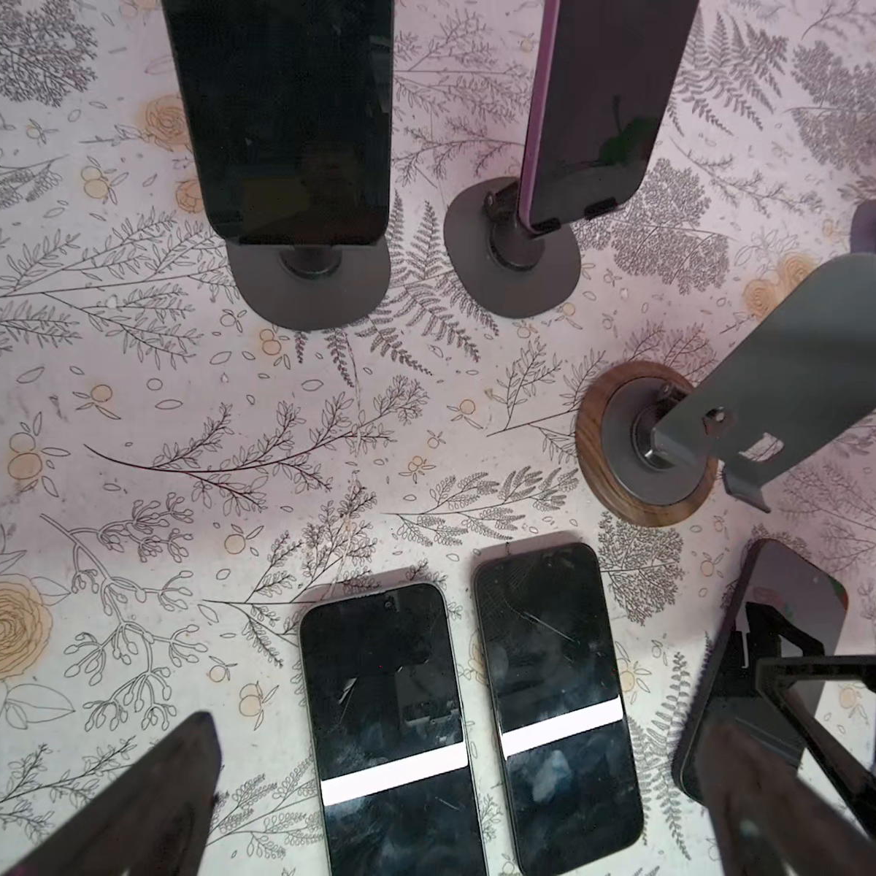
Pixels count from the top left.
To move the wooden disc farther from the middle of the picture, which way would it have to go, left or right?

right

On which side should I place a label so it sits over the wooden disc, left or right?

right

